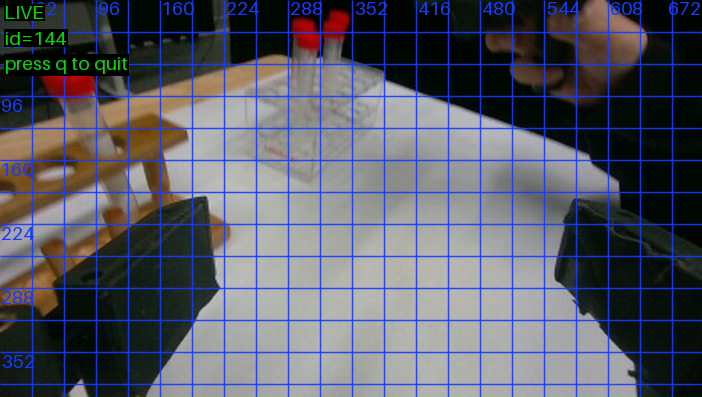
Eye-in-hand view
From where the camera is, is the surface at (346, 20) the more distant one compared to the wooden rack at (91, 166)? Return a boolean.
True
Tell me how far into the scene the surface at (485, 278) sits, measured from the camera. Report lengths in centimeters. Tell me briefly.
Maybe 29.5 cm.
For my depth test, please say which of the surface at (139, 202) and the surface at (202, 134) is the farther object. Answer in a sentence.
It's the surface at (202, 134).
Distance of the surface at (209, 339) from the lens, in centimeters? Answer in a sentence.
I'd say 22.1 cm.
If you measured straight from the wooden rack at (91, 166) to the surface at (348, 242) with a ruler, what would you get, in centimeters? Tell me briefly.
Close to 18.5 cm.
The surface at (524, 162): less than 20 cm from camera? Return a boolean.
False
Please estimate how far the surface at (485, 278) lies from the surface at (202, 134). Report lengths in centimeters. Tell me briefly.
About 32.5 cm, straight-line.
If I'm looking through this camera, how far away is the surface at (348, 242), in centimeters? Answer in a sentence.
The camera is 30.4 cm from the surface at (348, 242).
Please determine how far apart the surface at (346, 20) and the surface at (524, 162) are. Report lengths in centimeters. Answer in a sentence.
It's about 27.9 cm.
